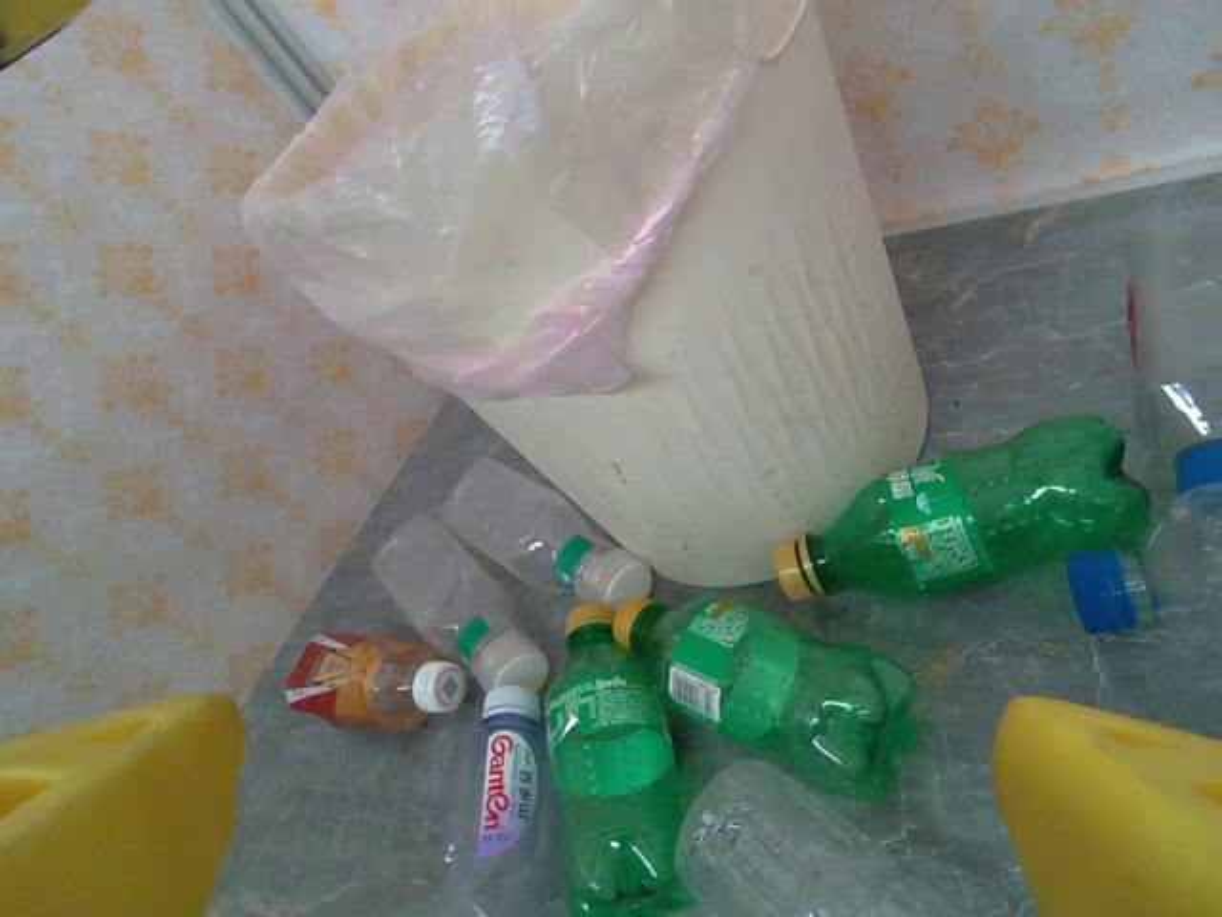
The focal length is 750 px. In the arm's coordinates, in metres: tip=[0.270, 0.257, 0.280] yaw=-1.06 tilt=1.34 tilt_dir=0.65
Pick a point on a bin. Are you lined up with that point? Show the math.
Bin: pixel (764, 383)
Spot straight below the gripper: below the image
Error right in the image ≈ -0.001 m
Error up in the image ≈ 0.217 m
Image right, in the arm's axes = (cos(yaw), sin(yaw)) = (cos(-1.06), sin(-1.06)) = (0.489, -0.872)
Image up, in the arm's axes = (-sin(yaw), cos(yaw)) = (0.872, 0.489)
Move = error right × image right + error up × image up = -0.001 × (0.489, -0.872) + 0.217 × (0.872, 0.489) = (0.189, 0.107) m
Goal = tip + move = (0.270, 0.257) + (0.189, 0.107) = (0.459, 0.364) m
Distance to move = √(0.189² + 0.107²) = 0.217 m
Lined up (within 0.02 m)? 0.217 ≥ 0.02, so no
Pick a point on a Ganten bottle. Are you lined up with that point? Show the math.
Ganten bottle: pixel (506, 793)
Spot straight below the gripper: below the image
Error right in the image ≈ -0.194 m
Error up in the image ≈ 0.117 m
Image right, in the arm's axes = (cos(yaw), sin(yaw)) = (cos(-1.06), sin(-1.06)) = (0.489, -0.872)
Image up, in the arm's axes = (-sin(yaw), cos(yaw)) = (0.872, 0.489)
Move = error right × image right + error up × image up = -0.194 × (0.489, -0.872) + 0.117 × (0.872, 0.489) = (0.007, 0.226) m
Goal = tip + move = (0.270, 0.257) + (0.007, 0.226) = (0.277, 0.483) m
Distance to move = √(0.007² + 0.226²) = 0.226 m
Lined up (within 0.02 m)? 0.226 ≥ 0.02, so no
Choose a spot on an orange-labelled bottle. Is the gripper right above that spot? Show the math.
Orange-labelled bottle: pixel (363, 684)
Spot straight below the gripper: below the image
Error right in the image ≈ -0.309 m
Error up in the image ≈ 0.206 m
Image right, in the arm's axes = (cos(yaw), sin(yaw)) = (cos(-1.06), sin(-1.06)) = (0.489, -0.872)
Image up, in the arm's axes = (-sin(yaw), cos(yaw)) = (0.872, 0.489)
Move = error right × image right + error up × image up = -0.309 × (0.489, -0.872) + 0.206 × (0.872, 0.489) = (0.029, 0.370) m
Goal = tip + move = (0.270, 0.257) + (0.029, 0.370) = (0.299, 0.627) m
Distance to move = √(0.029² + 0.370²) = 0.371 m
Lined up (within 0.02 m)? 0.371 ≥ 0.02, so no
